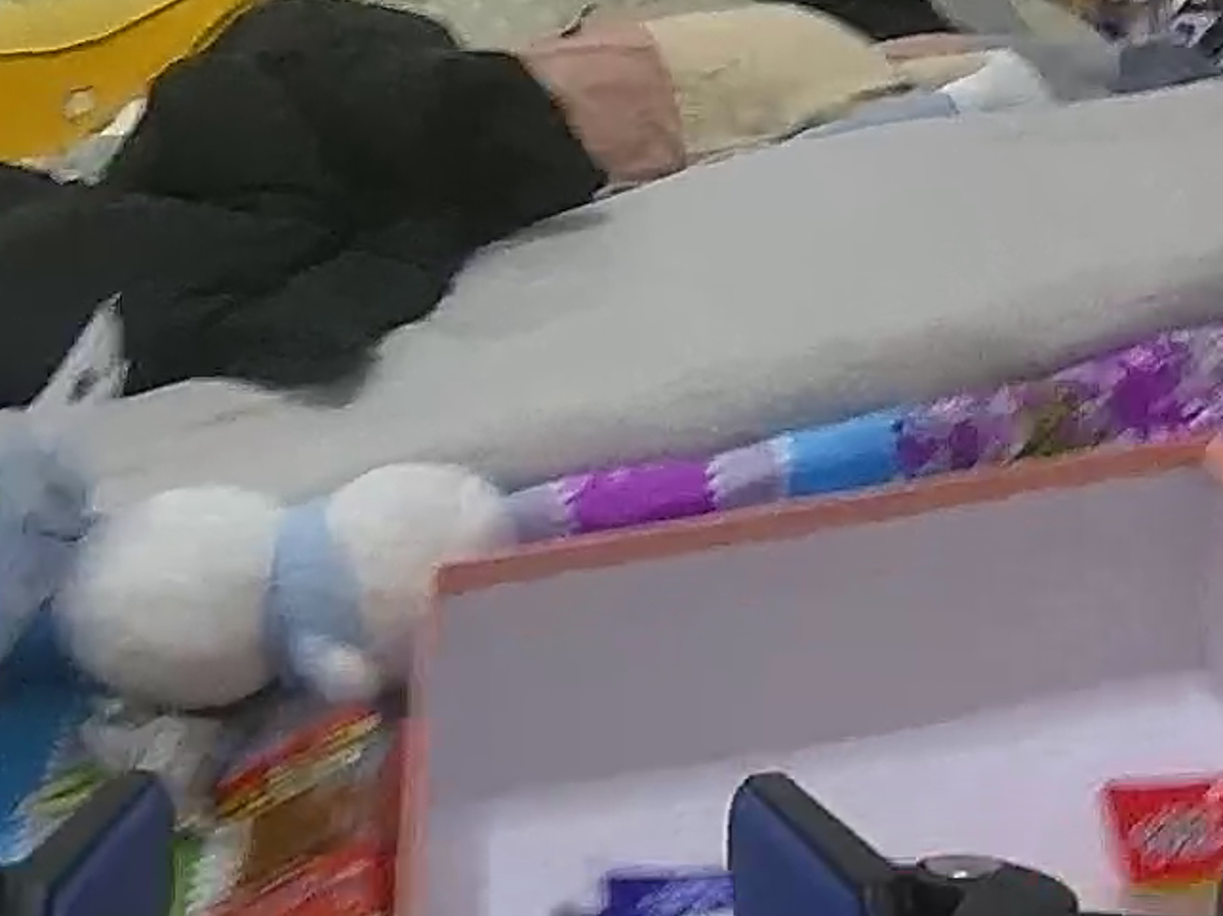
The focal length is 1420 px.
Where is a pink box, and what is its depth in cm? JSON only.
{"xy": [953, 656], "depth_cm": 56.0}
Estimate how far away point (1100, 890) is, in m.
0.46
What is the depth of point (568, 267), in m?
1.02
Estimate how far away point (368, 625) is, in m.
0.62
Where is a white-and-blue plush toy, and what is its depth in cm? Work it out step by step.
Pixel: (200, 597)
Opposite edges: (276, 503), (297, 684)
Size in the image = √((297 - 276)² + (684 - 503)²) = 182 px
Actual size ≈ 8.6 cm
Distance = focal length × actual size / size in the image = 1420 × 8.6 / 182 = 67.1 cm
